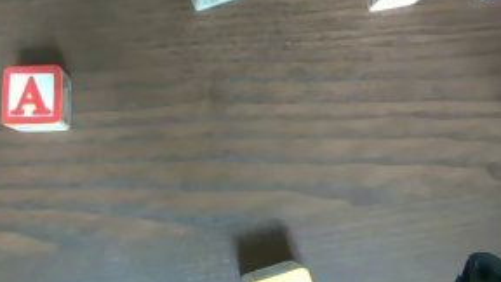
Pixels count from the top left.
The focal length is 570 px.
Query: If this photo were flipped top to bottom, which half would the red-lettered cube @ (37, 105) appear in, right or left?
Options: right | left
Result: left
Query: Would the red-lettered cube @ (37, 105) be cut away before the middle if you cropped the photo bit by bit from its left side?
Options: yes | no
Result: yes
